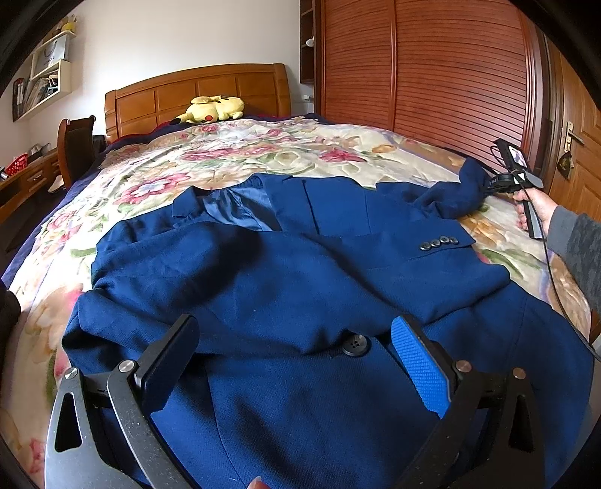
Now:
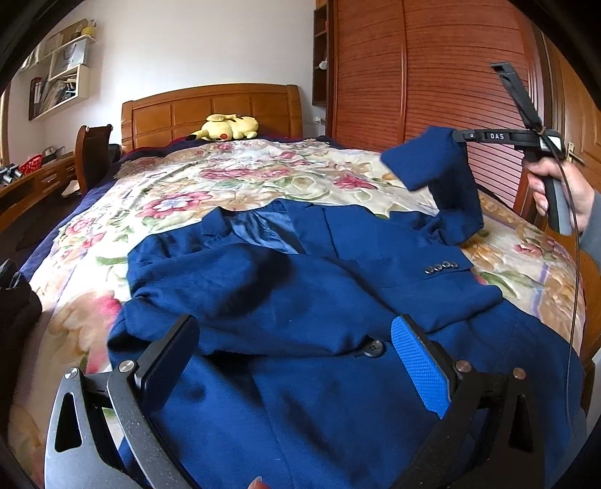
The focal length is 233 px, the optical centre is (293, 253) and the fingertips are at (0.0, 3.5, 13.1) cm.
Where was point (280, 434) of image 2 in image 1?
[231, 453]
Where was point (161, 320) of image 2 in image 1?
[110, 313]
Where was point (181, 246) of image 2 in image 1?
[149, 230]
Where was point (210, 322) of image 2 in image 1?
[162, 315]
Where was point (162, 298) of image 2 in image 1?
[117, 289]
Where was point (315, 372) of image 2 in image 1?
[282, 376]
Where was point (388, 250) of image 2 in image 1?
[378, 225]
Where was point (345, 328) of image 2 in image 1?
[319, 320]
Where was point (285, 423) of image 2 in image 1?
[238, 440]
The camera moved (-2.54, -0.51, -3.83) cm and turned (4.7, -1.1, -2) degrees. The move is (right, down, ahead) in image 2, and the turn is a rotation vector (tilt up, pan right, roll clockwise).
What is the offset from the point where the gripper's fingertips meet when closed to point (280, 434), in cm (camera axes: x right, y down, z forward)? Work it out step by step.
In image 1: (231, 453)
Lens distortion: too large to triangulate
Depth by eye ~ 11.6 cm
Right of the camera ~ -0.9 cm
Down from the camera ~ 11.7 cm
Offset = (right, down, depth) - fingertips = (-0.9, 11.7, 11.6) - (0.0, 3.5, 13.1) = (-0.9, 8.2, -1.5) cm
Between the fingers? no
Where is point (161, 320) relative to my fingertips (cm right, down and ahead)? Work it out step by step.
In image 1: (110, 313)
Lens distortion: too large to triangulate
Depth by eye ~ 17.2 cm
Right of the camera ~ -11.5 cm
Down from the camera ~ 5.8 cm
Offset = (right, down, depth) - fingertips = (-11.5, 5.8, 17.2) - (0.0, 3.5, 13.1) = (-11.5, 2.3, 4.1) cm
Between the fingers? no
